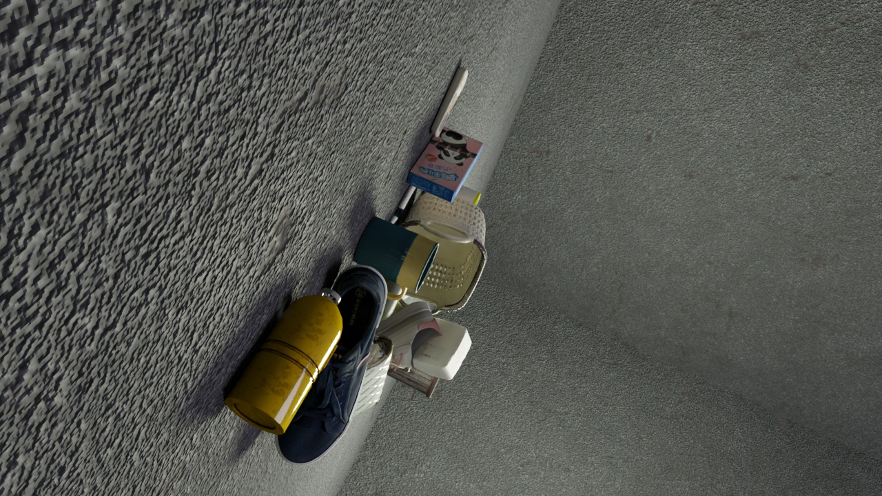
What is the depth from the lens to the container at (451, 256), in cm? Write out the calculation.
Edge pixels: (435, 196), (435, 311)
True size across the view ≈ 22.8 cm
Size in pixels = 311 − 196 = 115 px
Focal length ≈ 630 px
Distance = focal length × true size / size in pixels = 630 × 22.8 / 115 = 124.9 cm
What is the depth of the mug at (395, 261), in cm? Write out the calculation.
Edge pixels: (360, 236), (429, 271)
True size across the view ≈ 11.7 cm
Size in pixels = √((429 − 360)² + (271 − 236)²) = 77 px
Distance = focal length × true size / size in pixels = 630 × 11.7 / 77 = 95.7 cm
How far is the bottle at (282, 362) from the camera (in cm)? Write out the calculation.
Edge pixels: (336, 293), (249, 424)
True size across the view ≈ 17.3 cm
Size in pixels = √((336 − 249)² + (424 − 293)²) = 157 px
Distance = focal length × true size / size in pixels = 630 × 17.3 / 157 = 69.4 cm
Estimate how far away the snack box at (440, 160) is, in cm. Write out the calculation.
Edge pixels: (460, 133), (427, 192)
True size across the view ≈ 12.1 cm
Size in pixels = √((460 − 427)² + (192 − 133)²) = 68 px
Distance = focal length × true size / size in pixels = 630 × 12.1 / 68 = 112.1 cm
